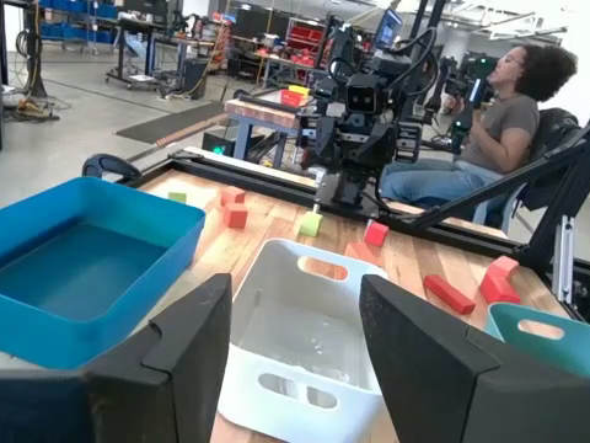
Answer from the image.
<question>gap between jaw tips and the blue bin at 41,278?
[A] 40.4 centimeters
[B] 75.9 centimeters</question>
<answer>A</answer>
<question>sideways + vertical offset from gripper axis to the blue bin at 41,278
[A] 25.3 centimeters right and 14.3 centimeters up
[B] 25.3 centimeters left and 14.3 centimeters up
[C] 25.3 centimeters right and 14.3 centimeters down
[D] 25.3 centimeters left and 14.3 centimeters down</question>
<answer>D</answer>
